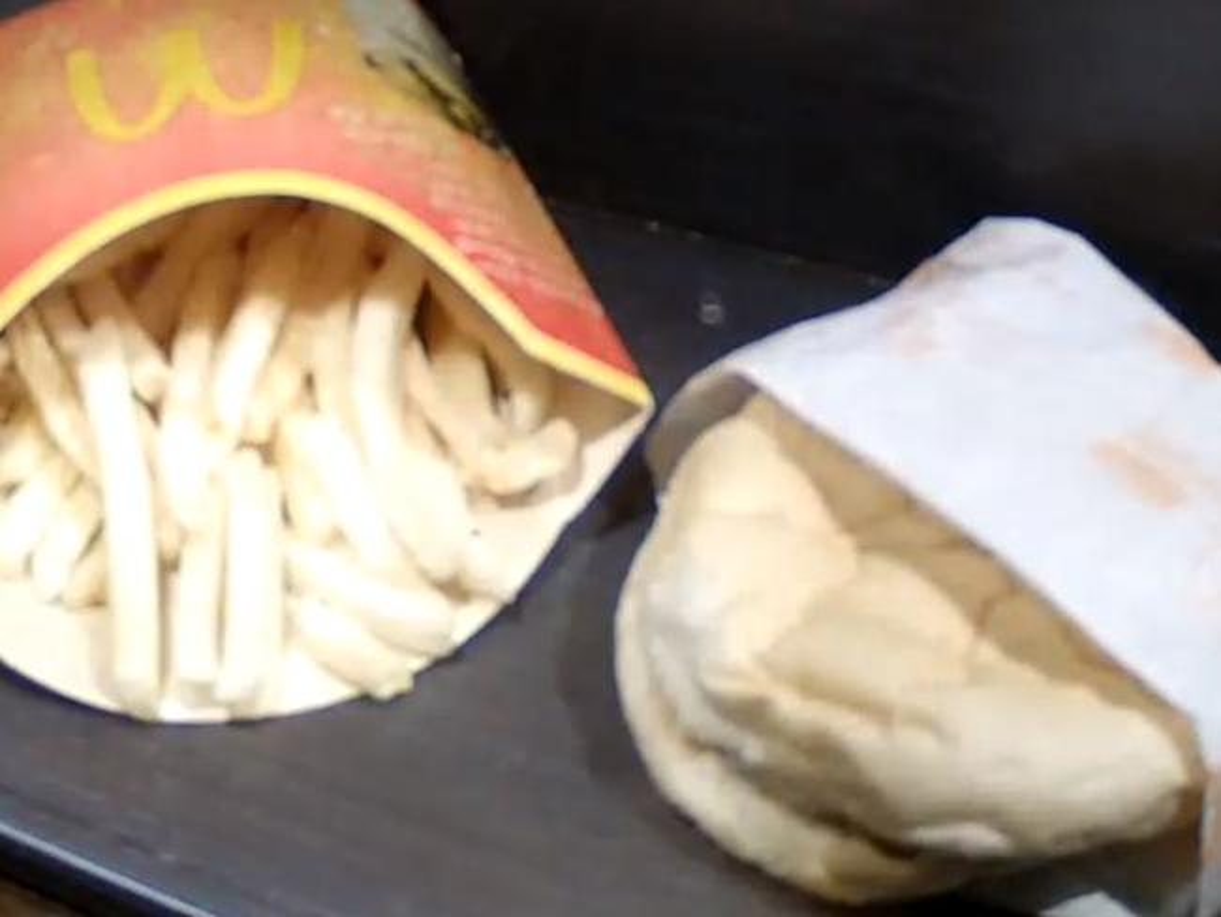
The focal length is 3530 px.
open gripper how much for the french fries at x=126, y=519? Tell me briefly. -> The span of the french fries at x=126, y=519 from edge to edge is 9 mm.
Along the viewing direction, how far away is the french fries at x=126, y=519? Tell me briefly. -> The depth of the french fries at x=126, y=519 is 623 mm.
